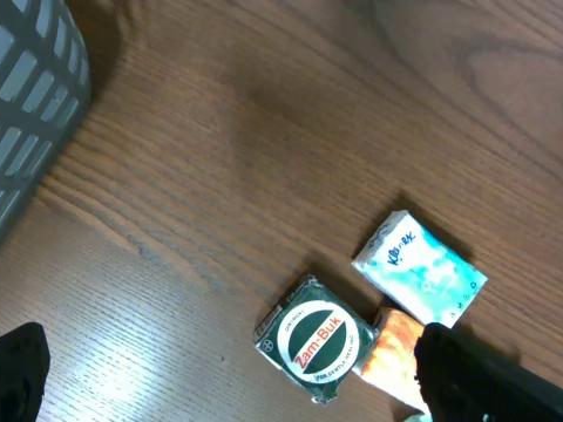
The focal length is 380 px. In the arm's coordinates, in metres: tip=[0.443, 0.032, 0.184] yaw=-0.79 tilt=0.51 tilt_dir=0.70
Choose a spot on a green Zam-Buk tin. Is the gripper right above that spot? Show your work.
Green Zam-Buk tin: pixel (313, 338)
Going straight down, the gripper lands at: (216, 269)
Offset right in the image ≈ 0.067 m
Offset up in the image ≈ -0.044 m
Image right, in the arm's axes = (cos(yaw), sin(yaw)) = (cos(-0.79), sin(-0.79)) = (0.704, -0.710)
Image up, in the arm's axes = (-sin(yaw), cos(yaw)) = (0.710, 0.704)
Move = offset right × image right + offset up × image up = 0.067 × (0.704, -0.710) + (-0.044) × (0.710, 0.704) = (0.016, -0.079) m
Goal = tip + move = (0.443, 0.032) + (0.016, -0.079) = (0.459, -0.047) m
Distance to move = √(0.016² + (-0.079)²) = 0.081 m
Lined up (within 0.02 m)? 0.081 ≥ 0.02, so no
